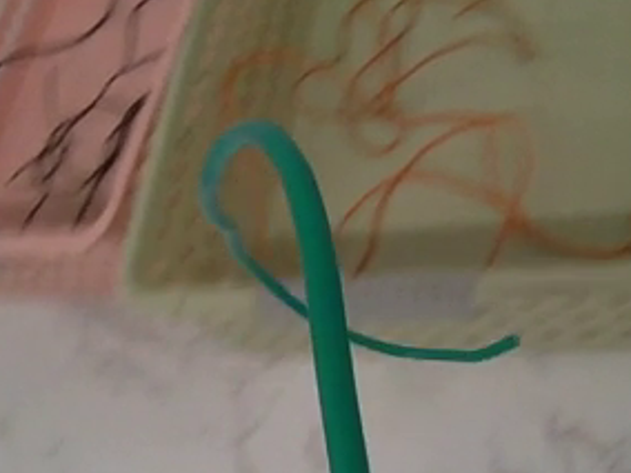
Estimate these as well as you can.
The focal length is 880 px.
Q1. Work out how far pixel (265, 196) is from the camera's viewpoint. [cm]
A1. ~42.9 cm

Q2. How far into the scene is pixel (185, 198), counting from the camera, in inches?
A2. ~14.9 in

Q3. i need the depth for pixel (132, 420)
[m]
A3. ~0.415 m

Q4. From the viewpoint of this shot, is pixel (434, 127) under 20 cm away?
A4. Nope

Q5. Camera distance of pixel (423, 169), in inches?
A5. ~15.9 in

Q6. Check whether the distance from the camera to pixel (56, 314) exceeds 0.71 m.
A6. Nope

